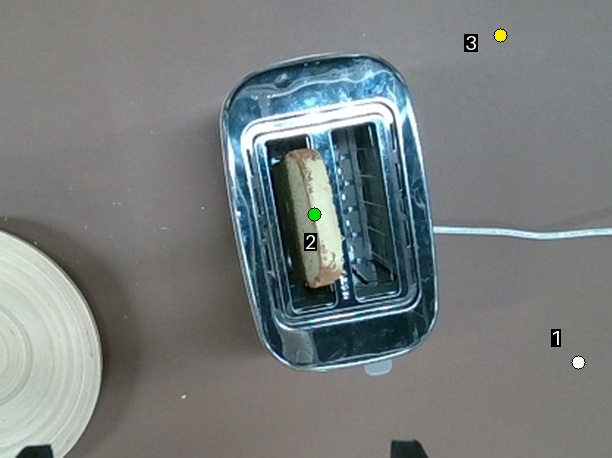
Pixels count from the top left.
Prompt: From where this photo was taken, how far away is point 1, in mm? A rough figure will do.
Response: 677

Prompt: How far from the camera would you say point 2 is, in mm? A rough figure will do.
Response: 414

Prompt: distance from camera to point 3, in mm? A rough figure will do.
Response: 626

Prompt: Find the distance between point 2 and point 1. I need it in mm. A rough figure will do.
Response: 439

